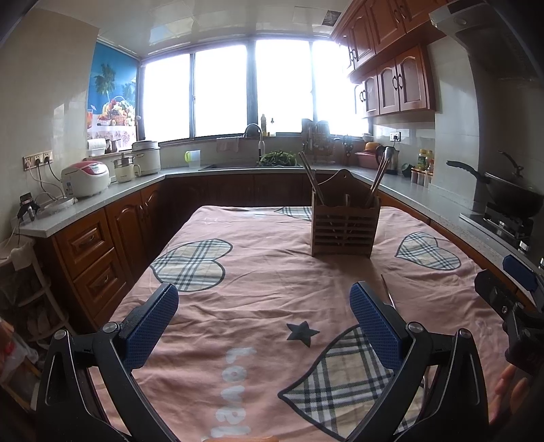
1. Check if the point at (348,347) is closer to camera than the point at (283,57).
yes
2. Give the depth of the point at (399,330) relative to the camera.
Estimated at 62 mm.
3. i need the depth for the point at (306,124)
It's roughly 1727 mm from the lens.
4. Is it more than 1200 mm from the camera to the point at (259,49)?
yes
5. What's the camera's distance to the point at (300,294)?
About 328 mm from the camera.
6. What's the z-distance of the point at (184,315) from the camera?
Somewhere near 276 mm.
